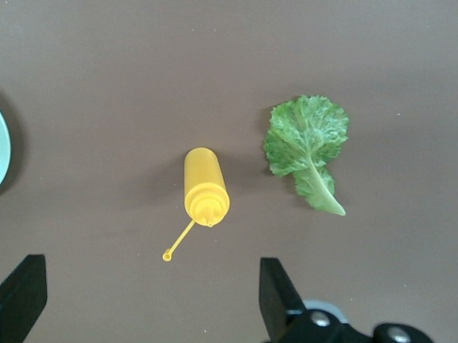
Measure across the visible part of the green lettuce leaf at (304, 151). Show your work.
Actual span ≈ 13.9 cm
Edge pixels: (303, 196), (307, 96)
Span in the image = sqrt((307 - 303)^2 + (196 - 96)^2) = 100 px
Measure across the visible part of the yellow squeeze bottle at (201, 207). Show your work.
Actual span ≈ 4.4 cm
Edge pixels: (184, 204), (225, 213)
Span in the image = sqrt((225 - 184)^2 + (213 - 204)^2) = 42 px
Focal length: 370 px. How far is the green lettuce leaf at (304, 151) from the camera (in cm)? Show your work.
Depth = focal length * actual span / span in the image = 370 * 13.9 / 100 = 51.4 cm
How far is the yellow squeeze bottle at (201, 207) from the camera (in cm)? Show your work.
Depth = focal length * actual span / span in the image = 370 * 4.4 / 42 = 38.8 cm
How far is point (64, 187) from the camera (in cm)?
53.4
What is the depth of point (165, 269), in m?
0.568
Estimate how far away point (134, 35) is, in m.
0.474
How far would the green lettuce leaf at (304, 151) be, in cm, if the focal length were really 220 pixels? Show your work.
Depth = focal length * actual span / span in the image = 220 * 13.9 / 100 = 30.6 cm
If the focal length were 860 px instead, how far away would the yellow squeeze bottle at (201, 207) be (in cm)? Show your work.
Depth = focal length * actual span / span in the image = 860 * 4.4 / 42 = 90.1 cm
